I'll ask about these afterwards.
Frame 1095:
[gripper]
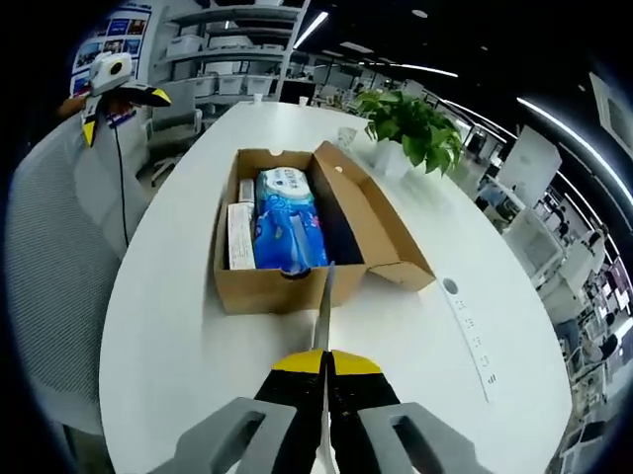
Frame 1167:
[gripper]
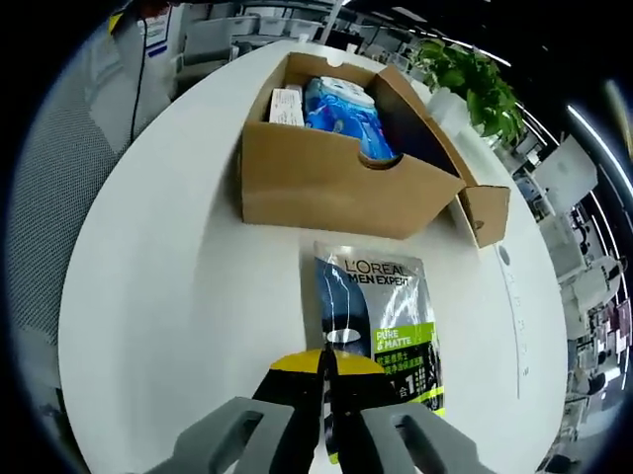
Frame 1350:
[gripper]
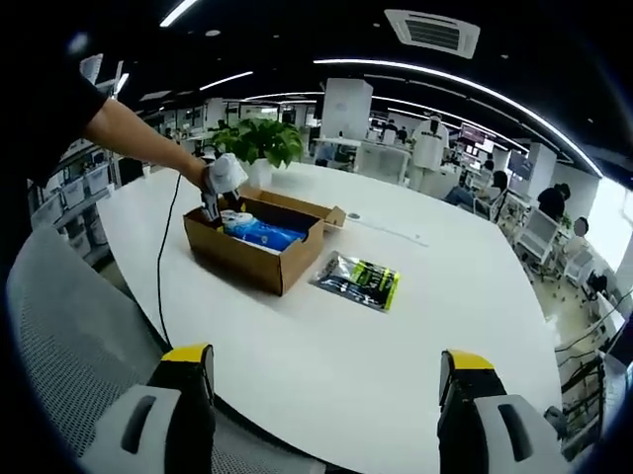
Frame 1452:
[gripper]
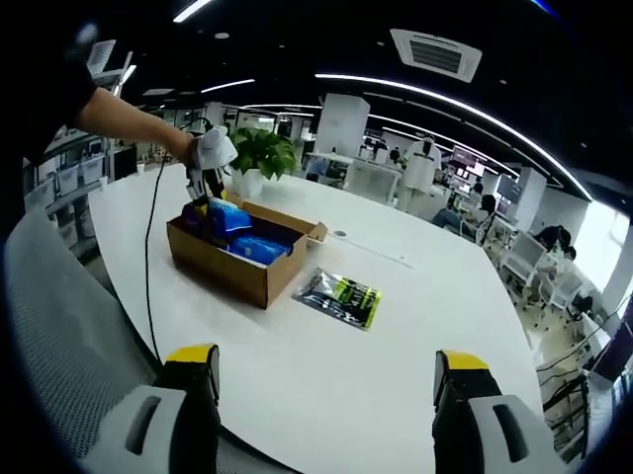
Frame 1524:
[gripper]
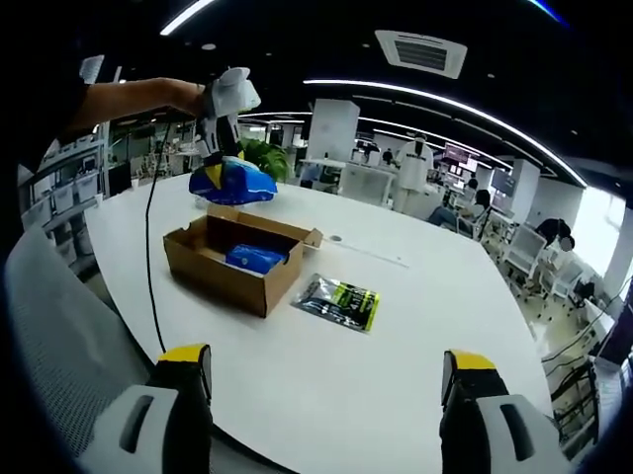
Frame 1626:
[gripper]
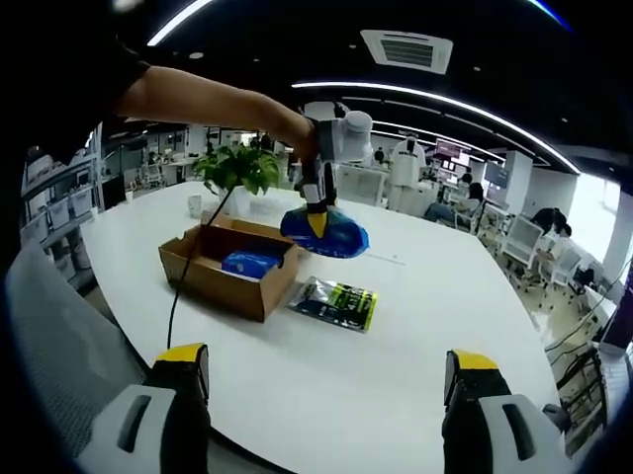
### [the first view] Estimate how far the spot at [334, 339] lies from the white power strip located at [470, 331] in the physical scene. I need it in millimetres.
About 269mm apart.

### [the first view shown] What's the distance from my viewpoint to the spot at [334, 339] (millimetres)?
About 247mm from the camera.

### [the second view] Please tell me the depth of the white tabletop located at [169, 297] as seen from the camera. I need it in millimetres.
114mm, roughly.

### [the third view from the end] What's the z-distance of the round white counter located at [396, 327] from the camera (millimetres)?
370mm, roughly.

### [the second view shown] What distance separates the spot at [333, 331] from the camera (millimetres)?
About 137mm from the camera.

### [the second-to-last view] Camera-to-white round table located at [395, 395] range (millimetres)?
It's roughly 243mm from the lens.

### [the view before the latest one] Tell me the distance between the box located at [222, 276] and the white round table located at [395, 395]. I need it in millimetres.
Somewhere around 343mm.

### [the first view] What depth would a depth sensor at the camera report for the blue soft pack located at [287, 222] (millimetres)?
Roughly 268mm from the viewpoint.

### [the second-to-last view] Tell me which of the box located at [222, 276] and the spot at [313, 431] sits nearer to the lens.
It looks like the spot at [313, 431] is nearer.

